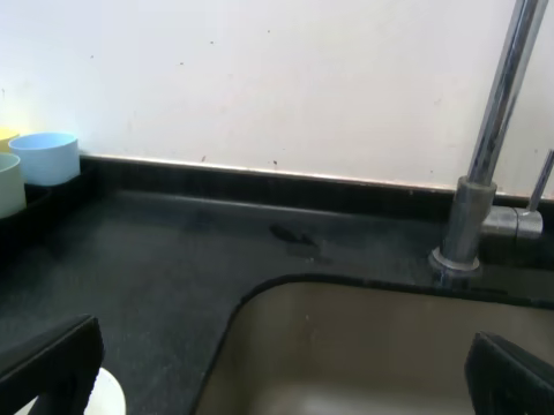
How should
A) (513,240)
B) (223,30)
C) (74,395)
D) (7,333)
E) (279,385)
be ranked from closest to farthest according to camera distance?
(74,395), (279,385), (7,333), (513,240), (223,30)

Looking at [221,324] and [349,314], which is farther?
[349,314]

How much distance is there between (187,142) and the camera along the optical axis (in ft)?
1.713

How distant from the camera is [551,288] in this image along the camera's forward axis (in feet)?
1.260

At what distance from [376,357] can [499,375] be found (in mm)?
247

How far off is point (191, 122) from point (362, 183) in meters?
0.242

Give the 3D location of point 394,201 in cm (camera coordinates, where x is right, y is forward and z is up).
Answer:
(15.3, 49.1, 0.8)

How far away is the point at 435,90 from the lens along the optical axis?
17.47 inches

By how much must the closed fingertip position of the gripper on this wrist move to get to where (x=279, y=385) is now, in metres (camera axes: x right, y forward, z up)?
(0.000, 0.189, -0.100)

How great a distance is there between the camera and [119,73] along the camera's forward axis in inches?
19.48

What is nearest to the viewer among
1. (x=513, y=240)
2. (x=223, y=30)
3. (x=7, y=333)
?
(x=7, y=333)

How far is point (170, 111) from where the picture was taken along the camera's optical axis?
506 millimetres

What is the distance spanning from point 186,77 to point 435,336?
0.409 meters

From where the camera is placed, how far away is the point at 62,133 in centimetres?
54.5

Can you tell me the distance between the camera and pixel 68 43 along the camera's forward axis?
0.488 meters

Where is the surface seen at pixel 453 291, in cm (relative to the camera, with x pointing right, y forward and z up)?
(17.7, 37.4, -8.4)

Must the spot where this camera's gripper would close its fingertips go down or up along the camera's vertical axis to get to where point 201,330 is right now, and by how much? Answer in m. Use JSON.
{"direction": "down", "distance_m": 0.069}

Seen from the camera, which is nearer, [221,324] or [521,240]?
[221,324]

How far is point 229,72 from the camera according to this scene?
47.3 cm

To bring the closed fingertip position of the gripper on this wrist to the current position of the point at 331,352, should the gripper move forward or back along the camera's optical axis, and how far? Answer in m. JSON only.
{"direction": "forward", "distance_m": 0.218}

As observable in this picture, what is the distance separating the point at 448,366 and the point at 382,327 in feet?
0.199

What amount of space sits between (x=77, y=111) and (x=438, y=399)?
545 mm

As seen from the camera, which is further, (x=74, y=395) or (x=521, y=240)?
(x=521, y=240)

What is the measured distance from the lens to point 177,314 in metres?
0.337

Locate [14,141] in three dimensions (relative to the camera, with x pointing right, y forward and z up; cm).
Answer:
(-33.3, 48.3, 8.4)

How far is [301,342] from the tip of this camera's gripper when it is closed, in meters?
0.240

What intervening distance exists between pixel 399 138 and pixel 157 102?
0.319 metres
